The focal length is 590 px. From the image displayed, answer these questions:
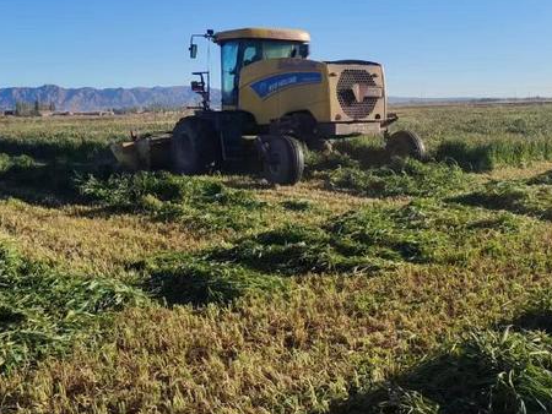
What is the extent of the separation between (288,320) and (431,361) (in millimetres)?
1499

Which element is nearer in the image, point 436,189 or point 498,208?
point 498,208

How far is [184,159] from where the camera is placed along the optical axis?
1409cm

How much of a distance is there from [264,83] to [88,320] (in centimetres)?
913

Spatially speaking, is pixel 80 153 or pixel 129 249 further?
pixel 80 153

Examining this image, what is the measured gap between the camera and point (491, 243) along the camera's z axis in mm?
7413

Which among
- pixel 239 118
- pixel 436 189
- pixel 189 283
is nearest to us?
pixel 189 283

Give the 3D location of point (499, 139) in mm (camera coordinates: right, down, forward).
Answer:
(6620, -2013, 17233)

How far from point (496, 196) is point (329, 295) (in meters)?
5.76

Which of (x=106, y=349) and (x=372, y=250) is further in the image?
(x=372, y=250)

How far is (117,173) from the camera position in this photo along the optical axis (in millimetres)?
13235

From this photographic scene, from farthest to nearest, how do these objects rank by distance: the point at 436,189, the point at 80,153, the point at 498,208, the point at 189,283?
the point at 80,153 > the point at 436,189 > the point at 498,208 > the point at 189,283

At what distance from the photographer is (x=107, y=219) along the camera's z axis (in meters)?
9.91

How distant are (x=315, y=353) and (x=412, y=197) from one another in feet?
23.6

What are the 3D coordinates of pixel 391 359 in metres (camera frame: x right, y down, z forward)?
(0.86, 1.13, 4.40)

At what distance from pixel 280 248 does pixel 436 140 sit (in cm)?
1246

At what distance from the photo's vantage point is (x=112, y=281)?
20.2 feet

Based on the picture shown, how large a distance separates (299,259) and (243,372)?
8.85 feet

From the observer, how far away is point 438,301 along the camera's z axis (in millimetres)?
5586

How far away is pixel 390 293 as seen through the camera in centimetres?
590

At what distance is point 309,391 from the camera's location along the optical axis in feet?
12.9

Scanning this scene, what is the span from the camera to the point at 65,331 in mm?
4986

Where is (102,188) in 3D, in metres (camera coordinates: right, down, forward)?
(-3.33, -0.37, 11.60)
